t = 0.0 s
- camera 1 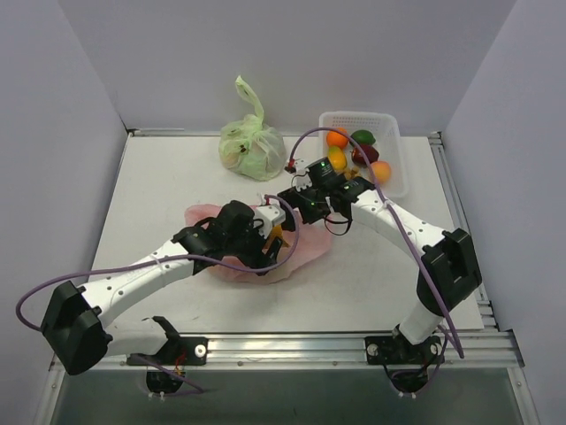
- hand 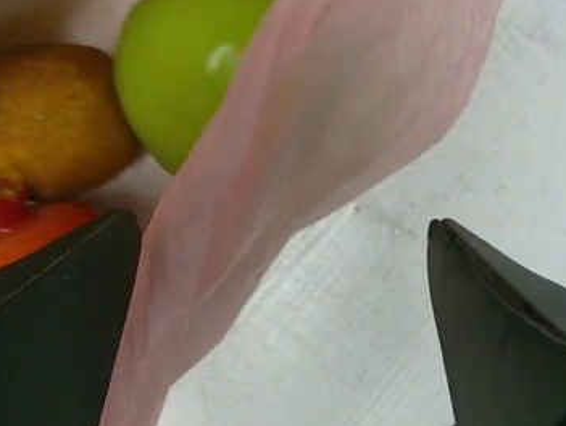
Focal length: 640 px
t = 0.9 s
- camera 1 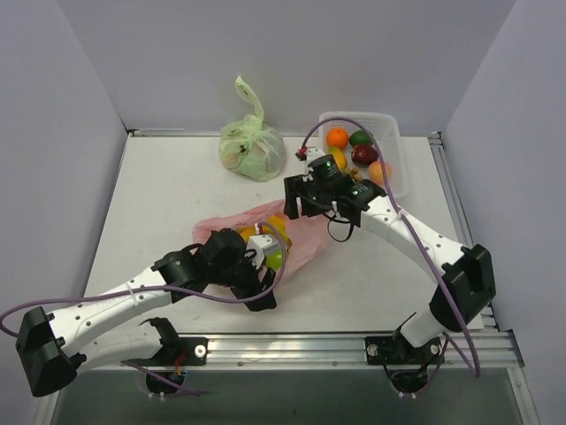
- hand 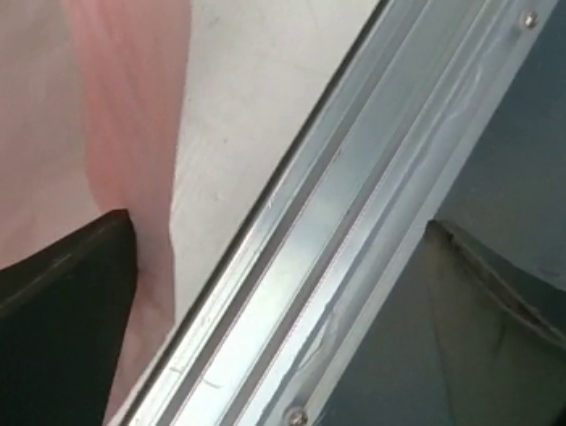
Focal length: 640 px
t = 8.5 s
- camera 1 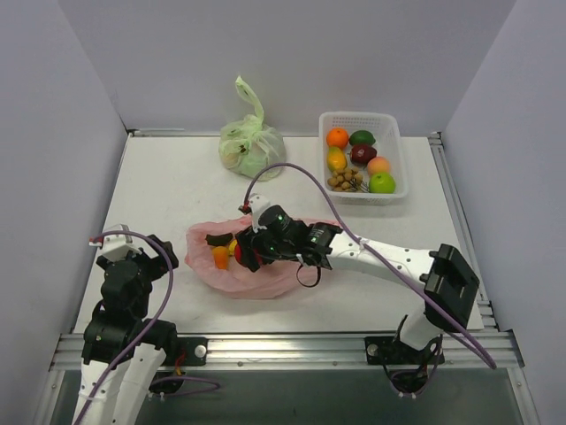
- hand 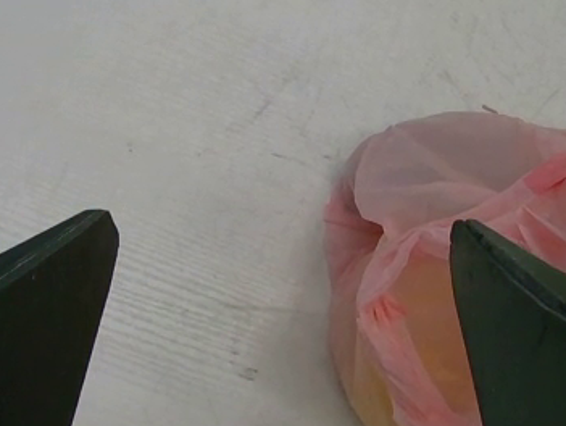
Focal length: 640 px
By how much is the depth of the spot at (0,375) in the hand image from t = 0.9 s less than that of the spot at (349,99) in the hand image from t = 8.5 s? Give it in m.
0.300 metres
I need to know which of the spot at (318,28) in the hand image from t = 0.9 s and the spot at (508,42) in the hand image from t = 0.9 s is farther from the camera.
the spot at (508,42) in the hand image from t = 0.9 s
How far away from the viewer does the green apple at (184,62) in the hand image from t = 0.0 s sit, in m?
0.195 metres
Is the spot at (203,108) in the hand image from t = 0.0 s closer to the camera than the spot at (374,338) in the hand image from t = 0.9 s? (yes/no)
yes
